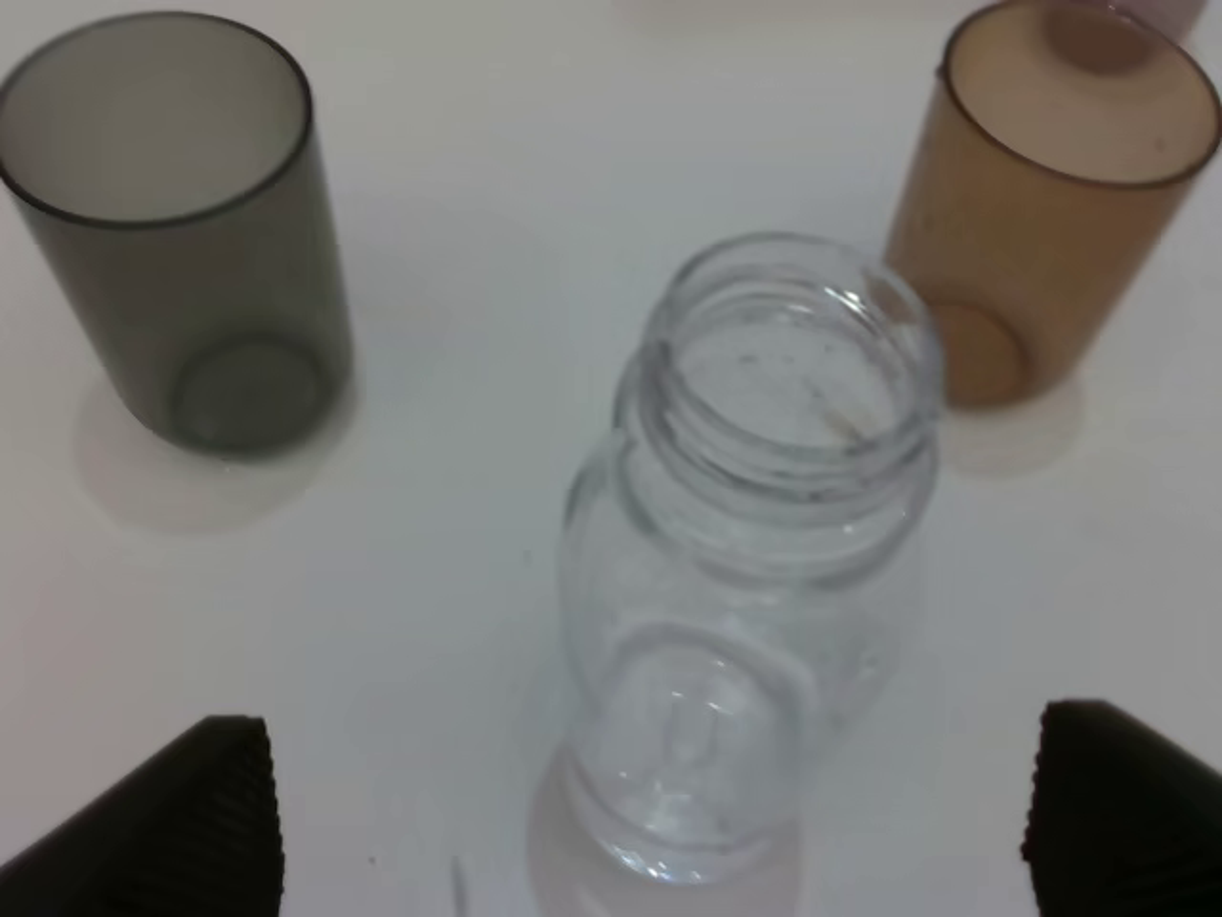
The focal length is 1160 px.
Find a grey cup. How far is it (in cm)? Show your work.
Pixel: (184, 230)
Opposite edges: (48, 261), (330, 213)
Apparent size = sqrt((330 - 48)**2 + (261 - 213)**2) = 286 px
True size ~ 6.0 cm
Depth = focal length * true size / apparent size = 1160 * 6.0 / 286 = 24.3 cm
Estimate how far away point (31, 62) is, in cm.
24.7
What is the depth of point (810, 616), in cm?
29.1
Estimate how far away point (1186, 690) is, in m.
0.28
